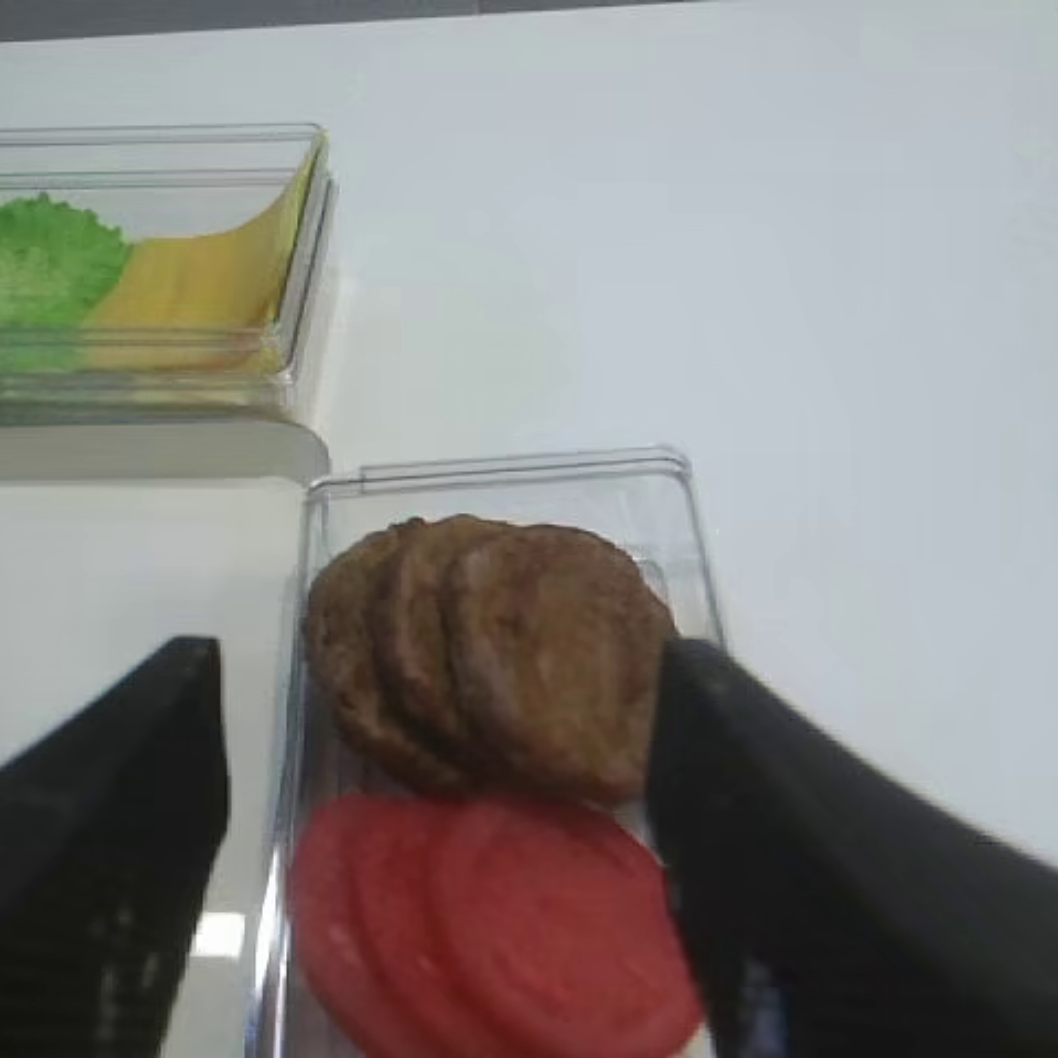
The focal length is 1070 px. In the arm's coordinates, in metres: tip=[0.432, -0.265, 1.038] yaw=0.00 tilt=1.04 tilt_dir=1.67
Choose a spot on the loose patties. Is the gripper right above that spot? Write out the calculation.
Loose patties: at (492, 649)
Spot straight below the gripper: (558, 1035)
Gap right in the image ≈ -0.011 m
Gap up in the image ≈ 0.099 m
Image right, in the arm's axes = (cos(yaw), sin(yaw)) = (cos(0.00), sin(0.00)) = (1.000, 0.000)
Image up, in the arm's axes = (-sin(yaw), cos(yaw)) = (0.000, 1.000)
Move = gap right · image right + gap up · image up = -0.011 · (1.000, 0.000) + 0.099 · (0.000, 1.000) = (-0.011, 0.099) m
Target = tip + move = (0.432, -0.265) + (-0.011, 0.099) = (0.421, -0.166) m
Length of the move = √((-0.011)² + 0.099²) = 0.100 m
Lined up (within 0.02 m)? 0.100 ≥ 0.02, so no
